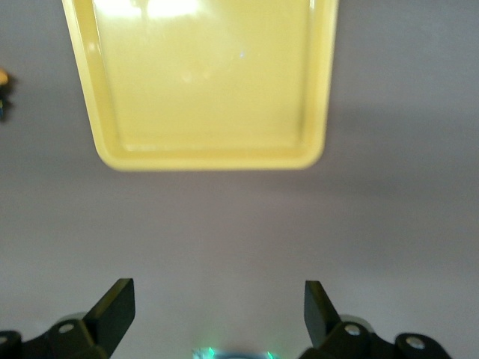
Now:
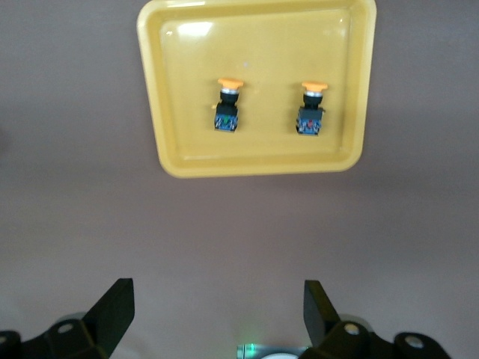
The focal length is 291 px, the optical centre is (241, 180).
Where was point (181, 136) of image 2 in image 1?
[123, 124]
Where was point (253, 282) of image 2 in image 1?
[208, 285]
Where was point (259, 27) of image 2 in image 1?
[208, 1]
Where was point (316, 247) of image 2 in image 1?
[275, 250]
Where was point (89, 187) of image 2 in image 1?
[21, 178]
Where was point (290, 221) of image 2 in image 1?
[247, 221]
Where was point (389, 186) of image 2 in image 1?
[353, 187]
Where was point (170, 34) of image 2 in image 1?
[104, 4]
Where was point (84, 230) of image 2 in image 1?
[19, 226]
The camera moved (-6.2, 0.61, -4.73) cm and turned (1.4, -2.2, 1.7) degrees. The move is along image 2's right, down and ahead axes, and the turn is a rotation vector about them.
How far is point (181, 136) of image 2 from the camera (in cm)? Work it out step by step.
Match in image 1: (123, 124)
Lens distortion: small
Without the rotation = (123, 124) rotated by (-1.4, 2.2, -1.7) degrees = (135, 135)
Parallax in x = 135 − 181 = -46 px
Pixels from centre = 135 − 241 = -106 px
Depth = (focal length × move right − pixels from centre × move ahead) / parallax = (291 × (-6.2) − (-106) × (-4.73)) / (-46) = (-1804.2 − 501.38) / (-46) = -2305.58 / (-46) = 50.1 cm
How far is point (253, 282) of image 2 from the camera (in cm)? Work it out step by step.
Match in image 1: (208, 285)
Lens distortion: small
Without the rotation = (208, 285) rotated by (-1.4, 2.2, -1.7) degrees = (222, 294)
Parallax in x = 222 − 253 = -31 px
Pixels from centre = 222 − 241 = -19 px
Depth = (focal length × move right − pixels from centre × move ahead) / parallax = (291 × (-6.2) − (-19) × (-4.73)) / (-31) = (-1804.2 − 89.87) / (-31) = -1894.07 / (-31) = 61.1 cm
